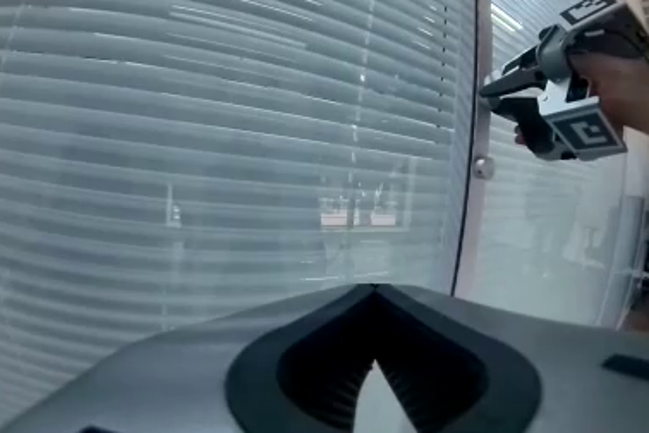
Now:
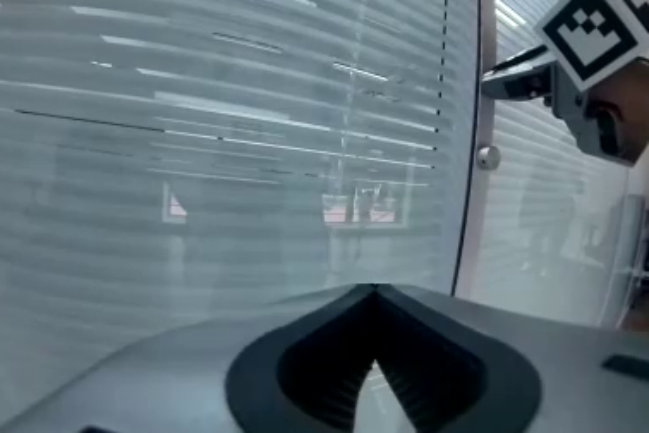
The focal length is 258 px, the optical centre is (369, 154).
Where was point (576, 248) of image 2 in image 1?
[576, 249]
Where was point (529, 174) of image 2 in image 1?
[527, 179]
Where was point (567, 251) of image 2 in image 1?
[567, 253]
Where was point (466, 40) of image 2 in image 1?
[464, 45]
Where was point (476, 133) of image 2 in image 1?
[474, 132]
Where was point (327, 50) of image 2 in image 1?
[328, 59]
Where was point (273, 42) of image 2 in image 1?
[277, 51]
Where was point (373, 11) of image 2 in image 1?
[374, 18]
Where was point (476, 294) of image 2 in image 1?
[476, 295]
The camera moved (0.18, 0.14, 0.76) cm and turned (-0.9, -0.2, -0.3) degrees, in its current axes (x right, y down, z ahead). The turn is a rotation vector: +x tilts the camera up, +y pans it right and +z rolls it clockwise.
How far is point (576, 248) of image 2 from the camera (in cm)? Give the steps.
Same point in image 1: (576, 249)
Lens distortion: too large to triangulate
Depth by eye ~ 56.4 cm
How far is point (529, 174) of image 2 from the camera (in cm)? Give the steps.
Same point in image 1: (527, 179)
Lens distortion: too large to triangulate
Depth by eye ~ 40.6 cm
